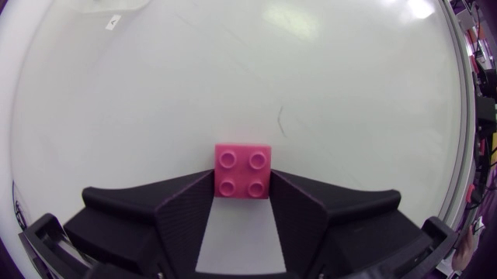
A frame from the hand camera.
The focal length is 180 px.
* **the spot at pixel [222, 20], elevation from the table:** 0mm
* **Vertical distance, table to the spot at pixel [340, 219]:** 75mm
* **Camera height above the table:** 115mm
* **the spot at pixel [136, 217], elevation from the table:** 77mm
